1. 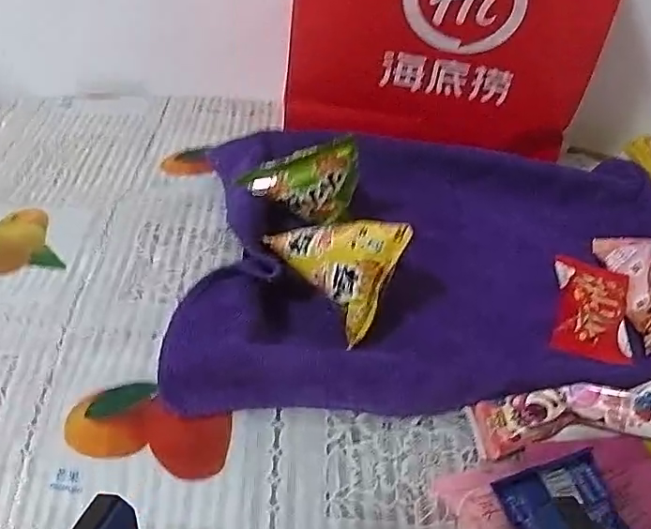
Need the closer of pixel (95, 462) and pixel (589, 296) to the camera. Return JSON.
{"estimate": "pixel (95, 462)"}
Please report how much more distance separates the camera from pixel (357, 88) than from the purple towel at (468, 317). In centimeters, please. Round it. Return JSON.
{"estimate_cm": 7}
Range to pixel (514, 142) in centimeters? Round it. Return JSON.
{"estimate_cm": 43}
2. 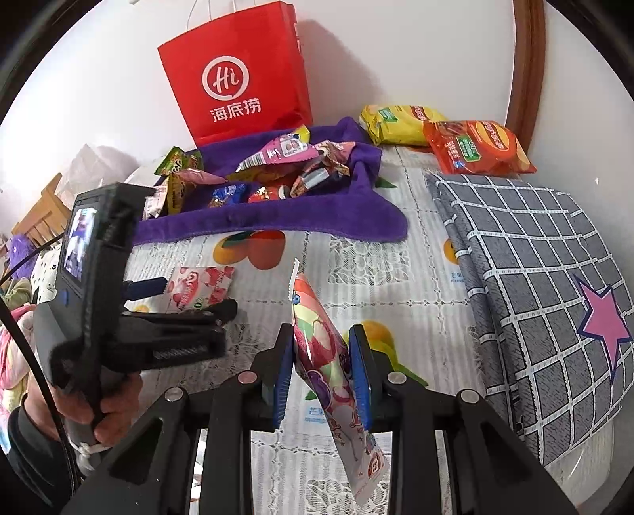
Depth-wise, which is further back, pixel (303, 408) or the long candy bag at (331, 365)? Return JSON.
{"estimate": "pixel (303, 408)"}
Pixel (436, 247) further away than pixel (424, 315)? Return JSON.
{"estimate": true}
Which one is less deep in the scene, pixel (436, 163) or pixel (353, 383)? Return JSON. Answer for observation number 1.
{"estimate": "pixel (353, 383)"}
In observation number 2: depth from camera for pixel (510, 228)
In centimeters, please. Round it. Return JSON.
{"estimate_cm": 19}
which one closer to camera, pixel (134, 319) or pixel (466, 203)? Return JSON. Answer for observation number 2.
{"estimate": "pixel (134, 319)"}
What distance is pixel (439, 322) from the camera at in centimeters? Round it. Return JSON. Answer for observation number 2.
{"estimate_cm": 18}
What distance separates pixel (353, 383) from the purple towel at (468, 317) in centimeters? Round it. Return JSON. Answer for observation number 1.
{"estimate_cm": 10}
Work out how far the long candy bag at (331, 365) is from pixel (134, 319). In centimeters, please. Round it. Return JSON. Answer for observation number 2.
{"estimate_cm": 12}
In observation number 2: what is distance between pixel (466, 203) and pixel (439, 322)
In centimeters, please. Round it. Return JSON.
{"estimate_cm": 13}
